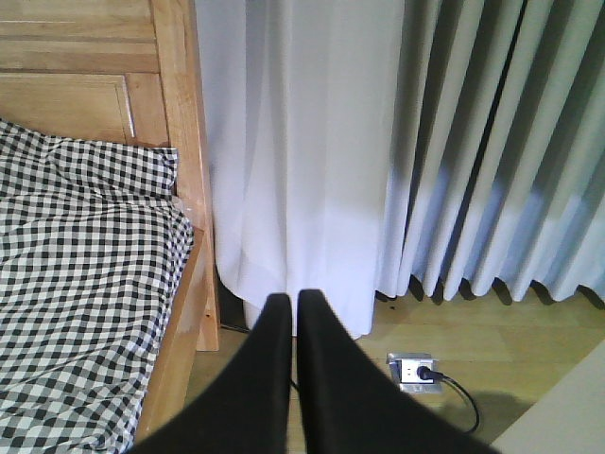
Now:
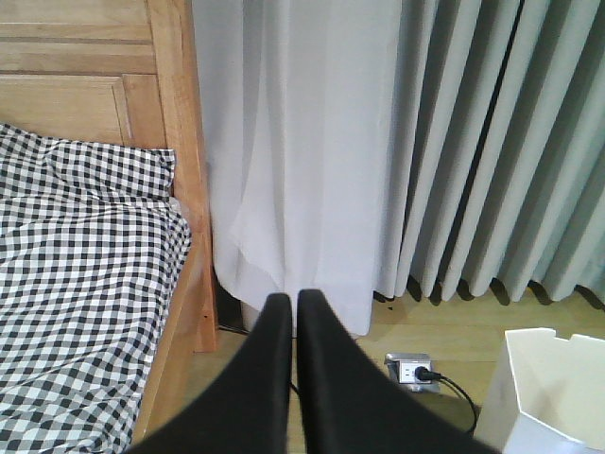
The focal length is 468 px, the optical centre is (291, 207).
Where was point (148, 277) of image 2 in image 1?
[151, 275]
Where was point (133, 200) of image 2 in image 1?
[136, 198]
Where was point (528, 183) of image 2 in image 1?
[531, 184]
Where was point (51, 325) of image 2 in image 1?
[54, 323]
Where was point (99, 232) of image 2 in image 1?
[102, 230]
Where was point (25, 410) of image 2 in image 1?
[29, 407]
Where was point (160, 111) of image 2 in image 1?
[163, 110]
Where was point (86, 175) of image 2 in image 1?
[89, 173]
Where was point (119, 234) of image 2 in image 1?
[122, 232]
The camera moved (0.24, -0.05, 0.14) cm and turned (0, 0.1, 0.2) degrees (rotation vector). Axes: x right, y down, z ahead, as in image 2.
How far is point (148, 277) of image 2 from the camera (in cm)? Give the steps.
In image 1: (151, 275)
Lens distortion: small
Corrected for the turn = (151, 275) rotated by (0, -0.1, -0.2) degrees = (150, 276)
Parallax in x = 150 − 148 = 2 px, too small to triangulate
Estimated depth ≈ 75.3 cm
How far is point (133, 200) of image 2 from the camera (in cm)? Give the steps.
In image 1: (136, 198)
Lens distortion: small
Corrected for the turn = (136, 198) rotated by (0, -0.1, -0.2) degrees = (135, 199)
Parallax in x = 135 − 133 = 2 px, too small to triangulate
Estimated depth ≈ 91.6 cm
